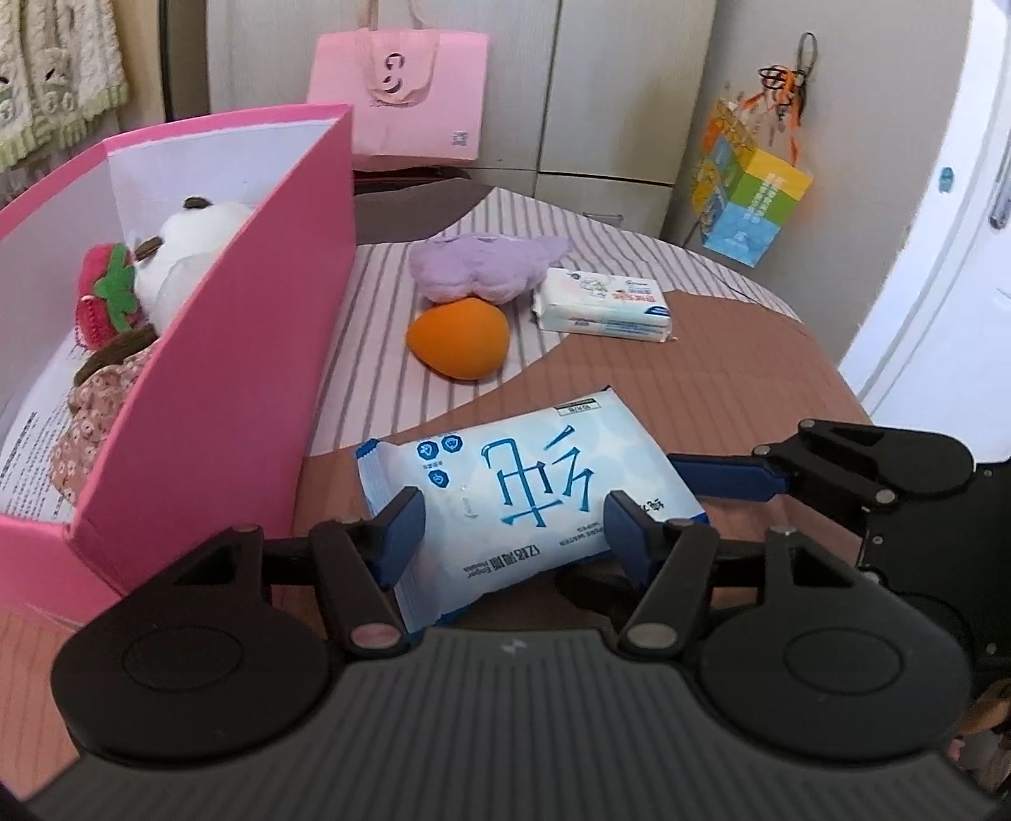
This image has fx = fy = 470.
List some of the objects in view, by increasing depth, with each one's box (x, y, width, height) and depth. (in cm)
- pink box: [0, 105, 355, 518], 9.8 cm
- white wet wipes pack: [356, 389, 349, 244], 16.0 cm
- white plush doll: [134, 197, 119, 139], 18.5 cm
- purple plush toy: [409, 234, 162, 70], 21.7 cm
- orange toy: [406, 297, 104, 84], 21.9 cm
- white tissue pack: [533, 268, 139, 74], 26.9 cm
- colorful paper bag: [692, 99, 121, 168], 60.0 cm
- pink tote bag: [308, 0, 180, 171], 68.7 cm

